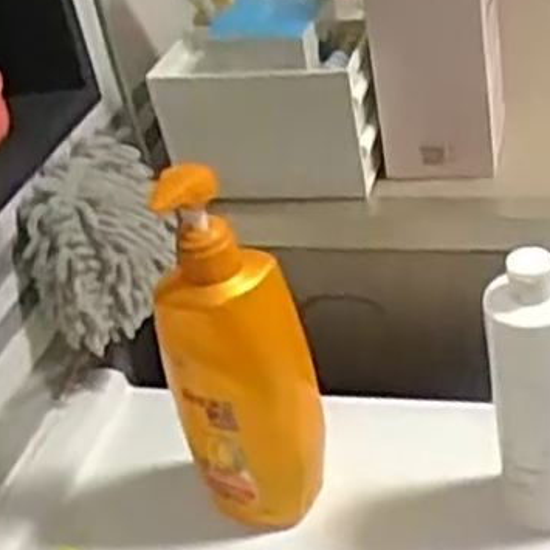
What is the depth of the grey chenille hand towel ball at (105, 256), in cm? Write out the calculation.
Opposite edges: (98, 129), (98, 357)
Real span ~ 17.0 cm
Apparent span = 357 - 129 = 228 px
Focal length ~ 1150 px
Distance = focal length * real span / apparent span = 1150 * 17.0 / 228 = 85.7 cm
